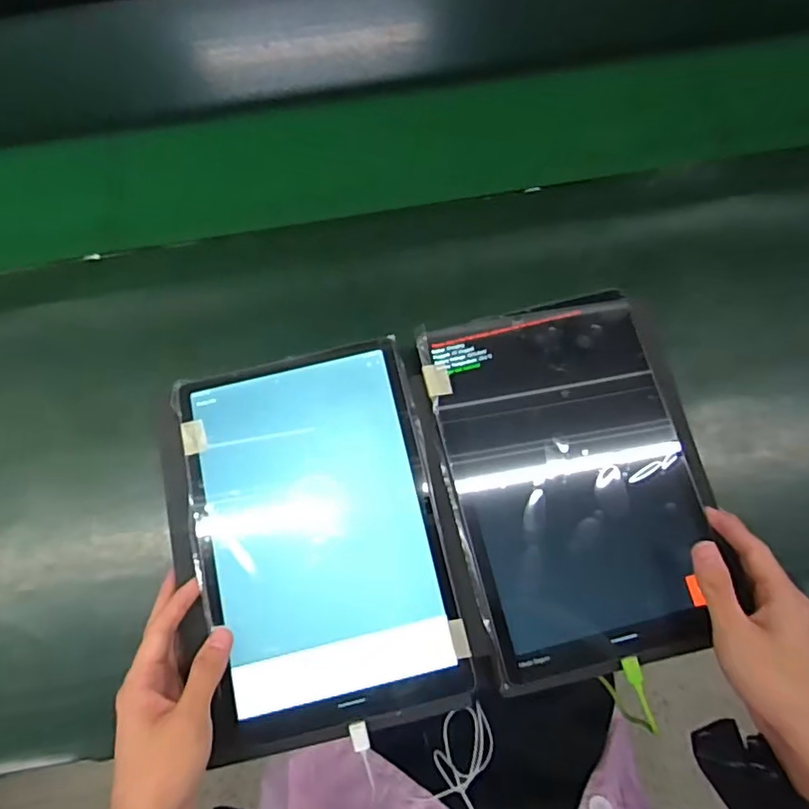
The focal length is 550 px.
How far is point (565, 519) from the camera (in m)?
0.39
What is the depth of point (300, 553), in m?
0.39
